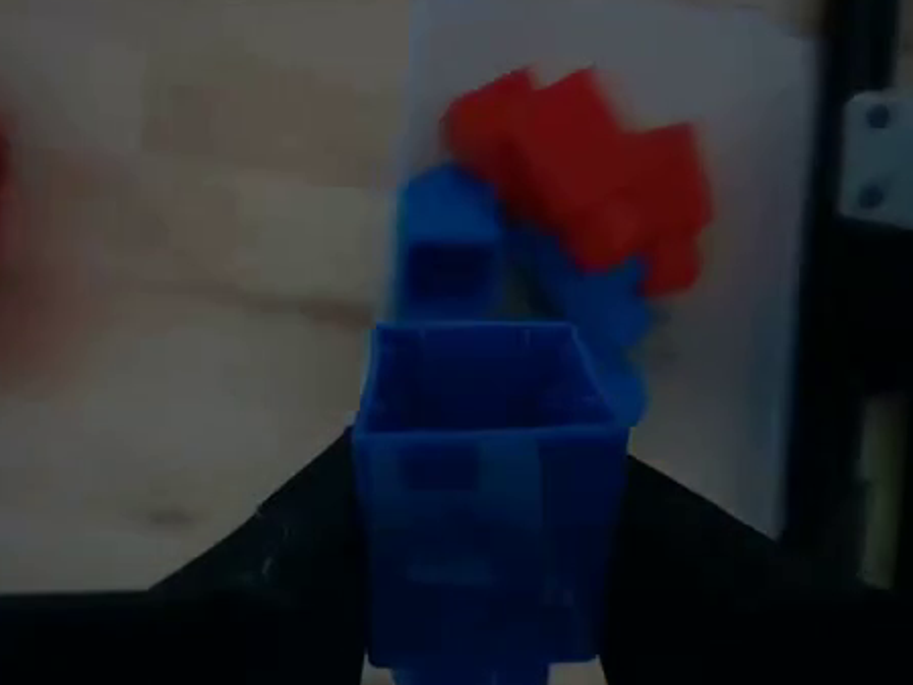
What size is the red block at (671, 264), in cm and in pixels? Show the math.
True size ≈ 1.9 cm
Edges: (671, 240), (671, 293)
Size in the image = 293 - 240 = 53 px
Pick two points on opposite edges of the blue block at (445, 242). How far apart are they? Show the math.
True size ≈ 3.3 cm
Edges: (397, 242), (501, 242)
Size in the image = 501 - 397 = 104 px
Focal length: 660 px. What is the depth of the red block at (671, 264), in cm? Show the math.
Distance from the camera = focal length · true size / size in the image = 660 · 1.9 / 53 = 23.7 cm
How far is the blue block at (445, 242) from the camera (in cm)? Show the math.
Distance from the camera = focal length · true size / size in the image = 660 · 3.3 / 104 = 20.9 cm
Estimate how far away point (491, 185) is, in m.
0.226
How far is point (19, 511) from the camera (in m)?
0.244
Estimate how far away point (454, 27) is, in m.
0.262
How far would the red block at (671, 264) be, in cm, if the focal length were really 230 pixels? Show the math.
Distance from the camera = focal length · true size / size in the image = 230 · 1.9 / 53 = 8.2 cm
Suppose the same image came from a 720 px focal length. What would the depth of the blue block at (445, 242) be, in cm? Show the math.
Distance from the camera = focal length · true size / size in the image = 720 · 3.3 / 104 = 22.8 cm
